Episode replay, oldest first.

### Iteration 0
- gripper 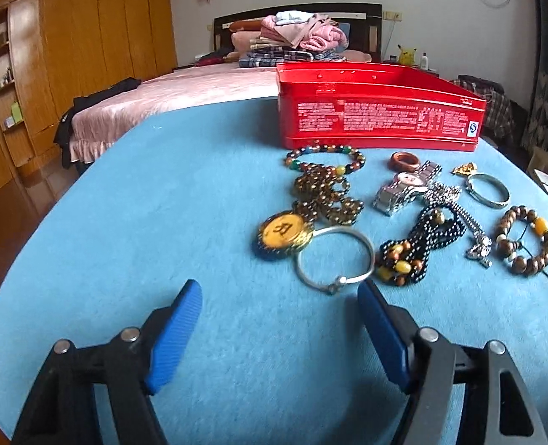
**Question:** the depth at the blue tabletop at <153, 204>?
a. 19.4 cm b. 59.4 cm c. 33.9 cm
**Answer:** a

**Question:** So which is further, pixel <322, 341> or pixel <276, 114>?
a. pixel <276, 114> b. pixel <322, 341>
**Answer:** a


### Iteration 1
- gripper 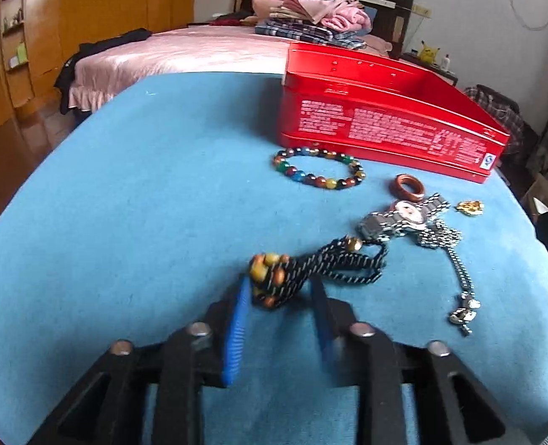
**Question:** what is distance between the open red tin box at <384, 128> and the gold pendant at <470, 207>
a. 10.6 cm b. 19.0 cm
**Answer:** a

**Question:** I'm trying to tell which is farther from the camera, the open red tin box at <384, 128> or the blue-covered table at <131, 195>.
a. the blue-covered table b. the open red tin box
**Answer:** b

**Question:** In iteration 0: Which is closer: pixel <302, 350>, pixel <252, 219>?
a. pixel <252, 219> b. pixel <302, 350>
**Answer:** b

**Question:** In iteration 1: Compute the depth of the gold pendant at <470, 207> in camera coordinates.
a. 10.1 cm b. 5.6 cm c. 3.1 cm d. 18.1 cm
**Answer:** d

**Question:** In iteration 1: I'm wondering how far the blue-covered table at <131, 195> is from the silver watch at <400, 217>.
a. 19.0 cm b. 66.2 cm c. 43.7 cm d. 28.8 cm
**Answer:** a

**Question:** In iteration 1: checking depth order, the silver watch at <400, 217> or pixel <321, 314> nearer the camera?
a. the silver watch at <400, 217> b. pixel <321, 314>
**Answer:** b

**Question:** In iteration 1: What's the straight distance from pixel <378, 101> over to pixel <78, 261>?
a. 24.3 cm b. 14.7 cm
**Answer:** a

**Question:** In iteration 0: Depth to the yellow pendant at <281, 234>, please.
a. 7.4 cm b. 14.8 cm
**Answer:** b

